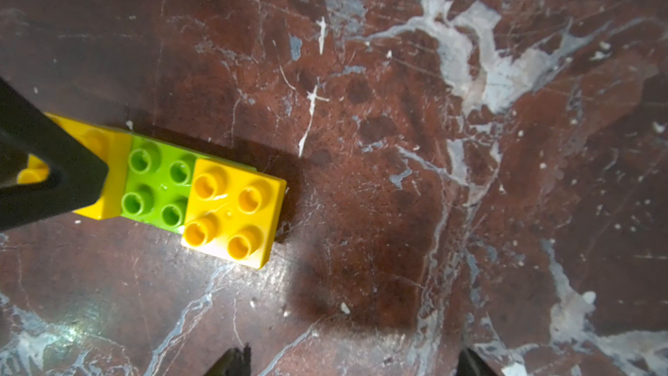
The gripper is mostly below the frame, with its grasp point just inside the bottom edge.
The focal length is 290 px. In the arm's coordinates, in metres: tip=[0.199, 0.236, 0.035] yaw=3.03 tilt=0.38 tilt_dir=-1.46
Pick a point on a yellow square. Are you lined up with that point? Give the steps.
Yellow square: pixel (235, 197)
Going straight down, the gripper lands at: (356, 313)
Gap right in the picture: about -0.042 m
Gap up in the picture: about 0.049 m
Picture right, in the arm's axes = (cos(yaw), sin(yaw)) = (cos(3.03), sin(3.03)) = (-0.994, 0.111)
Picture up, in the arm's axes = (-sin(yaw), cos(yaw)) = (-0.111, -0.994)
Move = gap right * picture right + gap up * picture up = -0.042 * (-0.994, 0.111) + 0.049 * (-0.111, -0.994) = (0.036, -0.053) m
New position = tip + move = (0.199, 0.236) + (0.036, -0.053) = (0.235, 0.183) m
Length of the move = sqrt(0.036^2 + (-0.053)^2) = 0.064 m
Lined up (within 0.02 m)? 0.064 >= 0.02, so no
